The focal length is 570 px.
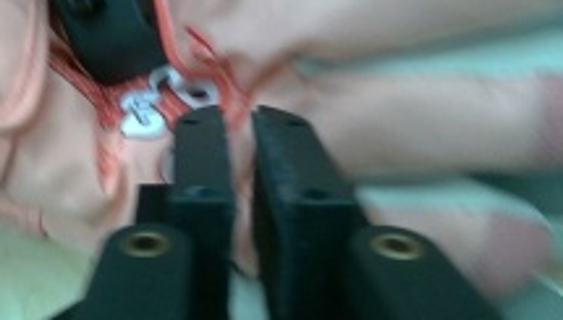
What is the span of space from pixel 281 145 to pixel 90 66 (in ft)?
0.17

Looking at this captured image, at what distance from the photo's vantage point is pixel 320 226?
7.8cm

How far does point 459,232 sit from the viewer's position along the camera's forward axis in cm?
10.3

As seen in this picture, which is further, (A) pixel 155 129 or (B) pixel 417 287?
(A) pixel 155 129

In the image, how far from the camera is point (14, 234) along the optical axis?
152 mm

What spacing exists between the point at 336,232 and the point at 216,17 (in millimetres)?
61

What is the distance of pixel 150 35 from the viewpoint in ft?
0.35

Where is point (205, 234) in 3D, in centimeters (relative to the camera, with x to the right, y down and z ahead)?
(-1.0, 1.0, 7.6)

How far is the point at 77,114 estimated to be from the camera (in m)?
0.13

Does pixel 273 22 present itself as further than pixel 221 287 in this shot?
Yes

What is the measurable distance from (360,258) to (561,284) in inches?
4.11

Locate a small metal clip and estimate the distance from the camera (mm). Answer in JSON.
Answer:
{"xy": [145, 119], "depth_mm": 122}

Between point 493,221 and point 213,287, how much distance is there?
5.1 cm

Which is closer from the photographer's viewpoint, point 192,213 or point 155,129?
point 192,213

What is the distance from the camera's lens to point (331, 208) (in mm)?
77

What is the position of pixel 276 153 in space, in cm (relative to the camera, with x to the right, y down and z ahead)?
(-0.1, -0.1, 9.0)

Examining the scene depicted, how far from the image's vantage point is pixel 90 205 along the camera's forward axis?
119 millimetres

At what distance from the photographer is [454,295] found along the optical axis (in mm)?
66
